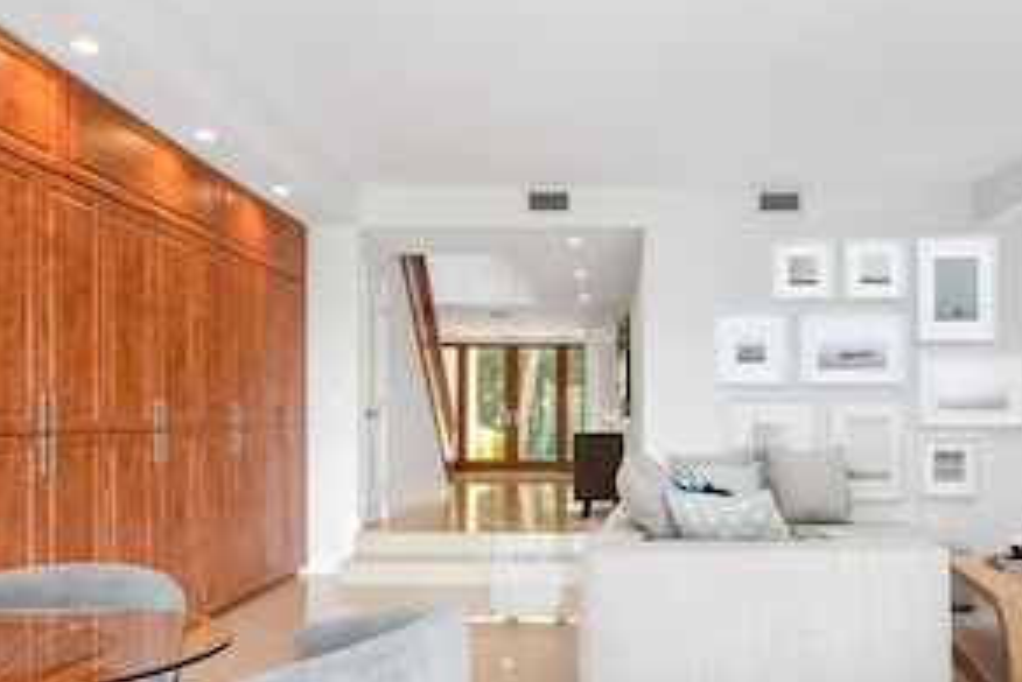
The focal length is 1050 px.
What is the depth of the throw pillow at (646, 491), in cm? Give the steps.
Opposite edges: (639, 453), (649, 538)
Real size ≈ 36.5 cm
Size in the image = √((649 - 639)² + (538 - 453)²) = 86 px
Depth = focal length · real size / size in the image = 1050 · 36.5 / 86 = 445.6 cm
